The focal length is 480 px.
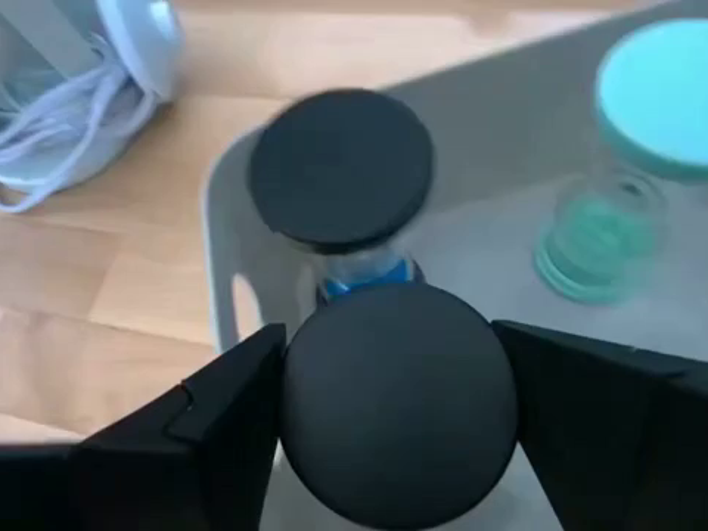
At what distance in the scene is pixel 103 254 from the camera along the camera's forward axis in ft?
0.79

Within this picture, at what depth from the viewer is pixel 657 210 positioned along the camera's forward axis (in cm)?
15.7

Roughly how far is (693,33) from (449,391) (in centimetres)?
10.6

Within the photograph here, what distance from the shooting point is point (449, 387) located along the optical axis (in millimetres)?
88

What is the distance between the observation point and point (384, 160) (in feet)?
0.38

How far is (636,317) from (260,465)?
6.51 inches

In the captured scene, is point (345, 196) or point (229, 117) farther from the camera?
point (229, 117)

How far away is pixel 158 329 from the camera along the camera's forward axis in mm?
219

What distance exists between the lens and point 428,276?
0.21 meters

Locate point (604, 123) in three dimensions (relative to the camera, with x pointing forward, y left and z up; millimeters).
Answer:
(116, -61, 35)

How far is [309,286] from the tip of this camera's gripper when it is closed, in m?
0.10

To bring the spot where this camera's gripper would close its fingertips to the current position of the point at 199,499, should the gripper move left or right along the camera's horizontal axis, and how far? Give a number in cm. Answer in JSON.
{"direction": "left", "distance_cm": 2.9}

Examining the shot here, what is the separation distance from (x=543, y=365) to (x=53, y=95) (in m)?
0.24

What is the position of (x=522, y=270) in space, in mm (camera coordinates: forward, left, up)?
(202, -71, -2)

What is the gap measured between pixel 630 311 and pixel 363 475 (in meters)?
0.15

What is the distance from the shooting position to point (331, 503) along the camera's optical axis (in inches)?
3.28

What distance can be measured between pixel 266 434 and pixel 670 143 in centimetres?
10.6

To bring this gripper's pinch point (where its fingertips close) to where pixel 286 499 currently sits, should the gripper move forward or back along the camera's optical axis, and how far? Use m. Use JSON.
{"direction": "forward", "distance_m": 0.066}

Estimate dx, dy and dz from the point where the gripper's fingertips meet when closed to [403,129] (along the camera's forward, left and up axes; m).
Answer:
(0.008, -0.002, 0.052)

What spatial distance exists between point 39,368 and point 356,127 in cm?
19.6

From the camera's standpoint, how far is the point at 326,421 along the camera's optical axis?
8.7cm

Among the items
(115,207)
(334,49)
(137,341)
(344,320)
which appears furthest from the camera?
(334,49)

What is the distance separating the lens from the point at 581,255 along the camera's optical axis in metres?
0.17

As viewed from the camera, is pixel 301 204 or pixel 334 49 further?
pixel 334 49

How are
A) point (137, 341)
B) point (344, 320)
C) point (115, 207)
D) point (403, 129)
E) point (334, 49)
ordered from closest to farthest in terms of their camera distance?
1. point (344, 320)
2. point (403, 129)
3. point (137, 341)
4. point (115, 207)
5. point (334, 49)

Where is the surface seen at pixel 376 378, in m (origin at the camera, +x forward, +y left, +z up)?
(0.090, -0.004, -0.021)

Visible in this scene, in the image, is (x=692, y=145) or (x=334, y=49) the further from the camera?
(x=334, y=49)
